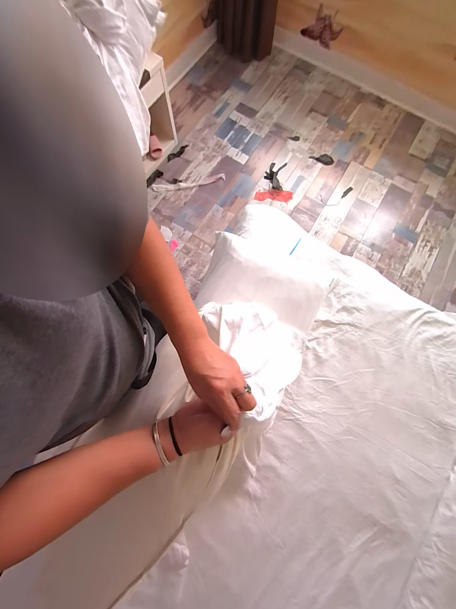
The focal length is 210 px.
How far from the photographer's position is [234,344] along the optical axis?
14.52 inches

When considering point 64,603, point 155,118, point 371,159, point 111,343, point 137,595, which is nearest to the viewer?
point 111,343

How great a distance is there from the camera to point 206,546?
631mm

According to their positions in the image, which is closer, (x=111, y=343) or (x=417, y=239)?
(x=111, y=343)

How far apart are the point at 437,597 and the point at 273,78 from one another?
3070mm

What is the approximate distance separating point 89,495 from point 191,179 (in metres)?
1.708

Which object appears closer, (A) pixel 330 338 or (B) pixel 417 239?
(A) pixel 330 338

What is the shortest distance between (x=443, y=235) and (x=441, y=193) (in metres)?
0.348

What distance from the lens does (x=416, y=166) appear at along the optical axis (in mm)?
1558

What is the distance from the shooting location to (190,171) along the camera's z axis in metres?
1.508

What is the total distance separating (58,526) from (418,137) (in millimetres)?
2691

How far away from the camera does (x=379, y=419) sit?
72.4 cm

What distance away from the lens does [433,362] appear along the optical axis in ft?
2.535

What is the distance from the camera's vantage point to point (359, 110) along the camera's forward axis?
166.8 cm

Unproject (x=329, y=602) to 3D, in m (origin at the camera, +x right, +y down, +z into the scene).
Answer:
(0.298, 0.875, 0.611)

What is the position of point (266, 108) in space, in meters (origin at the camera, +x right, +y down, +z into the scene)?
(0.309, -1.588, 1.680)

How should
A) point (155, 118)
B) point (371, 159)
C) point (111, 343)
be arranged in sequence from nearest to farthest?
point (111, 343) → point (155, 118) → point (371, 159)

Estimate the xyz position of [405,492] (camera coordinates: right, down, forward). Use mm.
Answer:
(572, 604, 669)

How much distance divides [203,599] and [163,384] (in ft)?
2.347

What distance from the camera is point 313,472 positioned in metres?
0.681

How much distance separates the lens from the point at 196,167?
60.44 inches

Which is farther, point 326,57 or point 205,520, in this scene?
point 326,57

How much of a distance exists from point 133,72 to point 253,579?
74.04 inches
